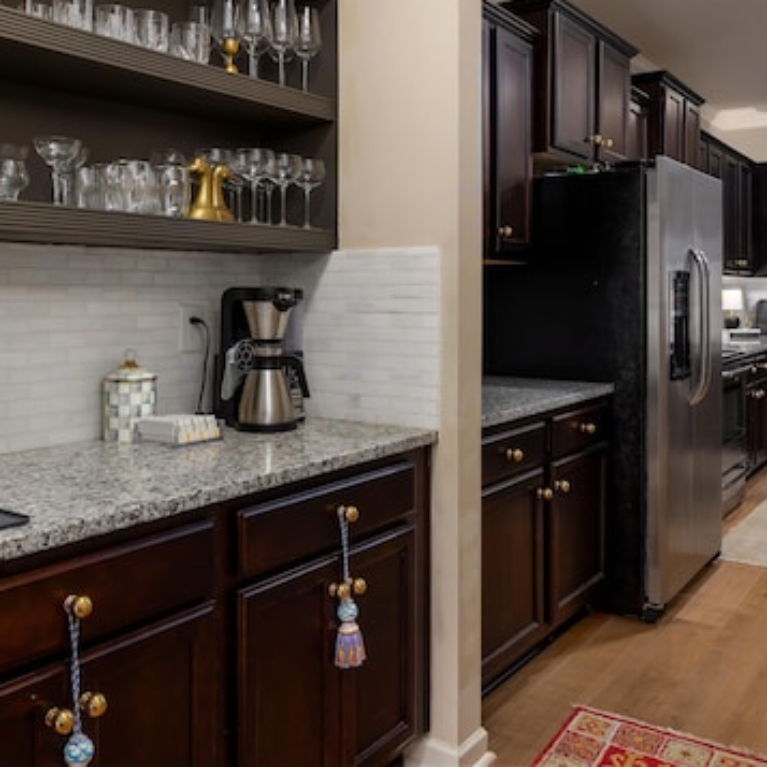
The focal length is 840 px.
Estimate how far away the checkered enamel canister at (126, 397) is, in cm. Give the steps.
Opposite edges: (130, 349), (127, 443)
Real size ≈ 22.3 cm
Size in pixels = sqrt((130 - 127)^2 + (443 - 349)^2) = 94 px
Distance from the camera = focal length * real size / size in pixels = 840 * 22.3 / 94 = 199.3 cm
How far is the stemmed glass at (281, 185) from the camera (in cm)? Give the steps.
Opposite edges: (289, 153), (273, 223)
Real size ≈ 18.8 cm
Size in pixels = sqrt((289 - 273)^2 + (223 - 153)^2) = 72 px
Distance from the camera = focal length * real size / size in pixels = 840 * 18.8 / 72 = 219.3 cm
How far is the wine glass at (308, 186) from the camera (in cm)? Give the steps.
Opposite edges: (321, 159), (302, 226)
Real size ≈ 18.9 cm
Size in pixels = sqrt((321 - 302)^2 + (226 - 159)^2) = 70 px
Distance from the camera = focal length * real size / size in pixels = 840 * 18.9 / 70 = 226.8 cm
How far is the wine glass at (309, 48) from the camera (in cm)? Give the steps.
Opposite edges: (312, 6), (302, 90)
Real size ≈ 22.5 cm
Size in pixels = sqrt((312 - 302)^2 + (90 - 6)^2) = 85 px
Distance from the camera = focal length * real size / size in pixels = 840 * 22.5 / 85 = 222.4 cm
